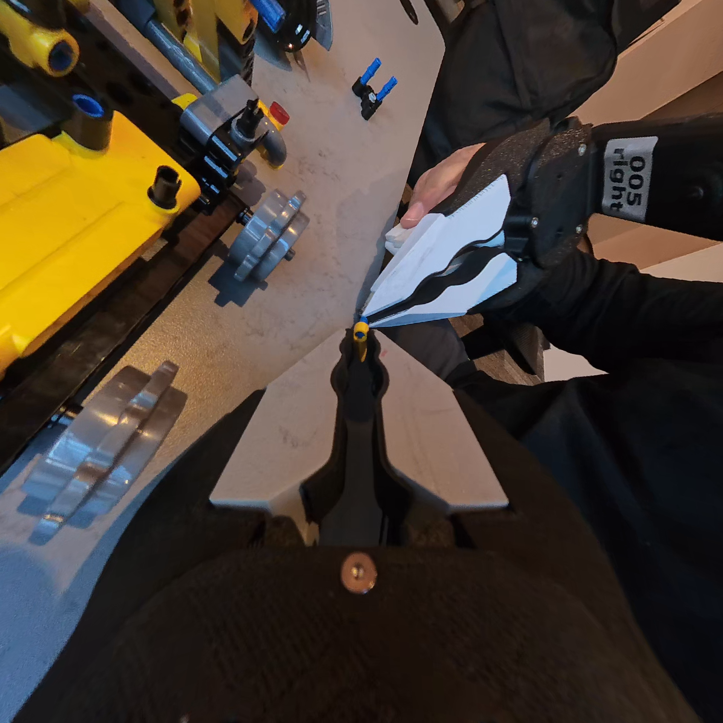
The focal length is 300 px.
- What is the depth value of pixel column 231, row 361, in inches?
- Looks like 4.5 in.
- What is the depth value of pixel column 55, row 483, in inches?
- Looks like 2.3 in.
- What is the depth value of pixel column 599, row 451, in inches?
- Looks like 9.3 in.
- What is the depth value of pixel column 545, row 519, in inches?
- Looks like 2.4 in.
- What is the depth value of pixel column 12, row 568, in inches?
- Looks like 2.7 in.
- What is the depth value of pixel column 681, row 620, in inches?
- Looks like 6.7 in.
